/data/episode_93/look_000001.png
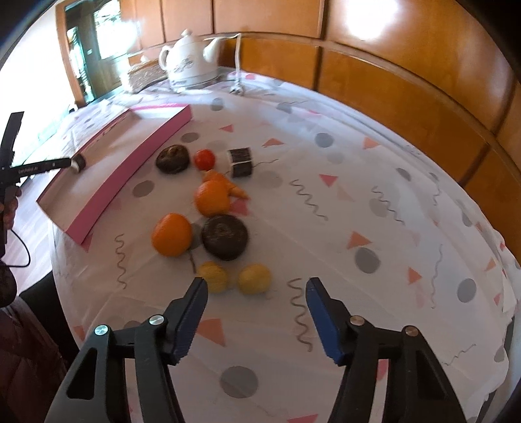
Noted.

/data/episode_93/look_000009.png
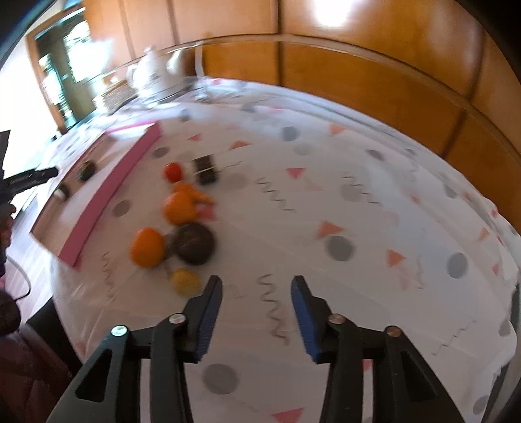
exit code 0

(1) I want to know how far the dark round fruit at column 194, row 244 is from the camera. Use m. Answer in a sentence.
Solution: The dark round fruit at column 194, row 244 sits about 0.180 m away.
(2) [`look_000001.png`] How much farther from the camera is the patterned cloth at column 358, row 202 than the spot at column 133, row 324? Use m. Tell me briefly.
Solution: Approximately 0.088 m.
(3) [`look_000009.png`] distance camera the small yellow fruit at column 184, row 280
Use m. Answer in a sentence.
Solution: The camera is 0.160 m from the small yellow fruit at column 184, row 280.
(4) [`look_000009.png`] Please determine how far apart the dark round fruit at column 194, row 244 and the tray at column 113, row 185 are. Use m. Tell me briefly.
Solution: ~0.185 m
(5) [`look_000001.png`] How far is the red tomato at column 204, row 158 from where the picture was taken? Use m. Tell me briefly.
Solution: About 0.234 m from the camera.
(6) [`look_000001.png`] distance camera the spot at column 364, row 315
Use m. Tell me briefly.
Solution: Close to 0.155 m.
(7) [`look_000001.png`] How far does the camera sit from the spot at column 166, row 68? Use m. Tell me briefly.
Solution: Close to 0.399 m.
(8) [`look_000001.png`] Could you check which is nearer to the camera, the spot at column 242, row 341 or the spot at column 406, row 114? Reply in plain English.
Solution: The spot at column 242, row 341, by the look of it.
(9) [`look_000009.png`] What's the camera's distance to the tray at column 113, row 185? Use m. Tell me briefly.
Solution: Roughly 0.241 m from the viewpoint.
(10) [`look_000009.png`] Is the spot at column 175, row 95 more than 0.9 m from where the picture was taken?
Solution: no
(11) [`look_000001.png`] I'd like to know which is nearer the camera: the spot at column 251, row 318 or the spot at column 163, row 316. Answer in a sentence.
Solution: It looks like the spot at column 163, row 316 is nearer.
